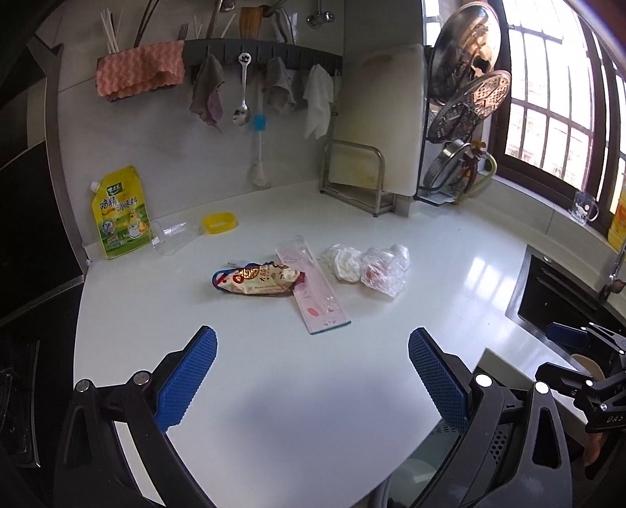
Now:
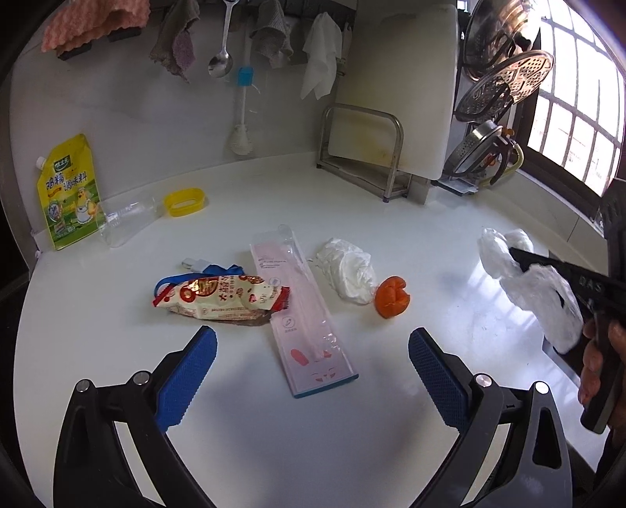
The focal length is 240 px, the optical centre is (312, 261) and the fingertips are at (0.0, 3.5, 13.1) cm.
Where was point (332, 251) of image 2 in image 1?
[333, 251]
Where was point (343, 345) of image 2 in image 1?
[341, 305]
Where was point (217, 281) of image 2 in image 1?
[258, 269]
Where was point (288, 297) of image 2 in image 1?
[304, 278]
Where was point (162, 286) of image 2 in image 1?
[218, 274]
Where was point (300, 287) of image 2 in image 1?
[312, 273]
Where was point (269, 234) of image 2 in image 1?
[288, 242]
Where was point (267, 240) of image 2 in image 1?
[286, 247]
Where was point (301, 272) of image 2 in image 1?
[312, 265]
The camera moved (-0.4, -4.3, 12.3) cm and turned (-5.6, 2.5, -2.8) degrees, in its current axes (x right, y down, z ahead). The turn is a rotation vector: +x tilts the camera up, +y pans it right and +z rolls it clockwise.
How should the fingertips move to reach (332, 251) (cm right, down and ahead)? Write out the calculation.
In image 1: (333, 251)
Lens distortion: small
With the camera's turn undone = (333, 251) rotated by (5.6, -2.5, 2.8) degrees = (324, 228)
Disparity in y = 228 - 251 = -23 px
Pixels from centre = 228 - 261 = -33 px
Depth = (focal length * move down - pixels from centre * move ahead) / disparity = (240 * (-4.3) - (-33) * 12.3) / (-23) = (-1032 - (-405.9)) / (-23) = -626.1 / (-23) = 27.2 cm
Right of the camera = (x - centre x) * depth / focal length = (332 - 312) * 27.2 / 240 = 2.3 cm
Down from the camera = (y - centre y) * depth / focal length = (251 - 261) * 27.2 / 240 = -1.1 cm
Offset = (right, down, depth) - fingertips = (2.3, -1.1, 27.2) - (0.0, 3.5, 13.1) = (2.3, -4.6, 14.1) cm
Between the fingers? no
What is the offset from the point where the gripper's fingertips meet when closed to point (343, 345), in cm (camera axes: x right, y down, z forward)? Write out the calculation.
In image 1: (341, 305)
Lens distortion: small
With the camera's turn undone = (341, 305) rotated by (5.6, -2.5, 2.8) degrees = (329, 282)
Disparity in y = 282 - 345 = -63 px
Pixels from centre = 282 - 261 = 21 px
Depth = (focal length * move down - pixels from centre * move ahead) / disparity = (240 * (-4.3) - 21 * 12.3) / (-63) = (-1032 - 258.3) / (-63) = -1290.3 / (-63) = 20.5 cm
Right of the camera ~ 2.7 cm
Down from the camera ~ 7.5 cm
Offset = (right, down, depth) - fingertips = (2.7, 7.5, 20.5) - (0.0, 3.5, 13.1) = (2.7, 4.0, 7.4) cm
Between the fingers? no
